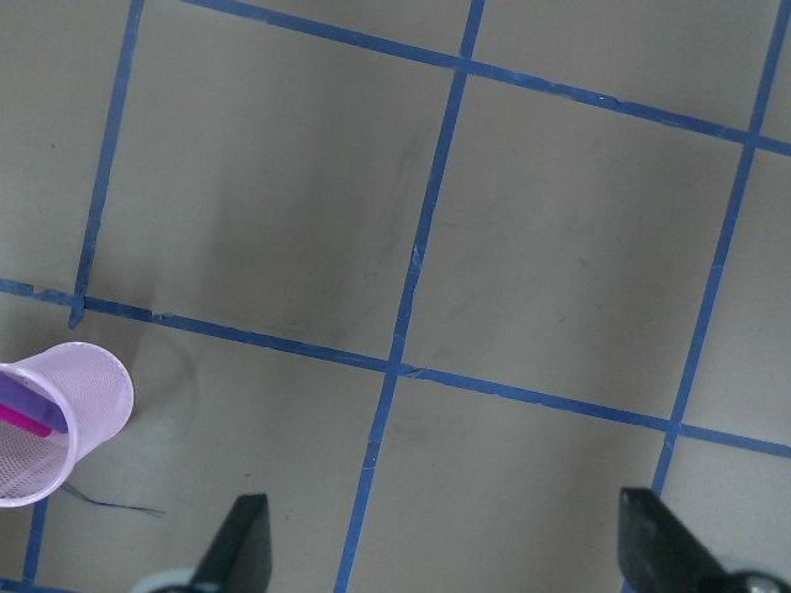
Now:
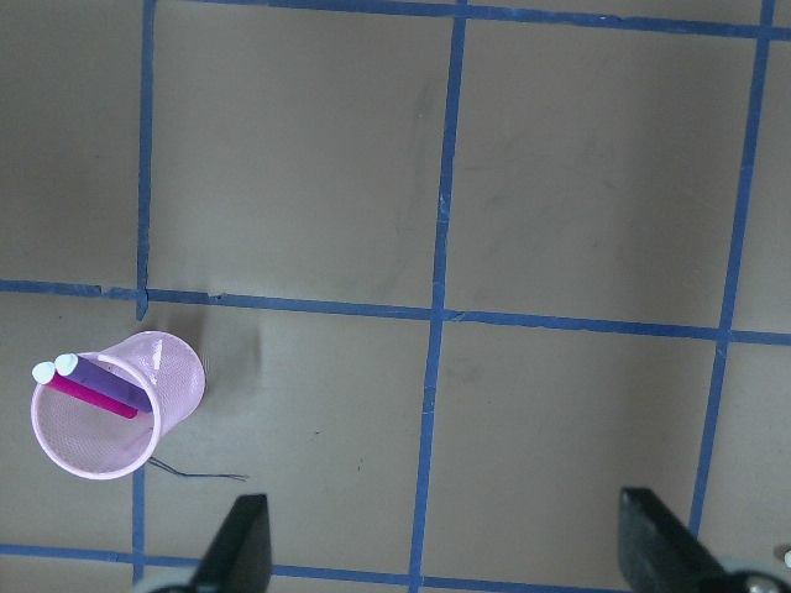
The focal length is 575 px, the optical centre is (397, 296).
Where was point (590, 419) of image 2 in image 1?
[532, 495]
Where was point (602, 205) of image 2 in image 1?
[574, 282]
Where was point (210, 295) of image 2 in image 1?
[154, 313]
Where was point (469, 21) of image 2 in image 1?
[469, 77]
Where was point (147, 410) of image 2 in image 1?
[63, 431]
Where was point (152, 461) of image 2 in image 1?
[60, 483]
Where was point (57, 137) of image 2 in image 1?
[12, 119]
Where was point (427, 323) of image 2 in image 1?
[381, 374]
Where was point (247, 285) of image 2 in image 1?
[196, 309]
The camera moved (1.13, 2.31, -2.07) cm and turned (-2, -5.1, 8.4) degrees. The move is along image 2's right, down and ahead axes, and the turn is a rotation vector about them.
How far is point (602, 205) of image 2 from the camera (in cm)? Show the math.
Match in image 1: (574, 282)
Lens distortion: small
Without the rotation = (574, 282) rotated by (2, 5.1, -8.4) degrees = (626, 231)
Shift in y = 231 - 205 = 26 px
Pixels from centre = 231 - 296 = -65 px
Depth = (focal length * move down - pixels from centre * move ahead) / shift = (575 * 2.31 - (-65) * (-2.07)) / 26 = (1328.25 - 134.55) / 26 = 1193.7 / 26 = 45.9 cm
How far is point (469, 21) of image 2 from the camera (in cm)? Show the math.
Match in image 1: (469, 77)
Lens distortion: small
Without the rotation = (469, 77) rotated by (2, 5.1, -8.4) degrees = (488, 38)
Shift in x = 488 - 469 = 19 px
Pixels from centre = 488 - 397 = 91 px
Depth = (focal length * move right - pixels from centre * move ahead) / shift = (575 * 1.13 - 91 * (-2.07)) / 19 = (649.75 - (-188.37)) / 19 = 838.12 / 19 = 44.1 cm
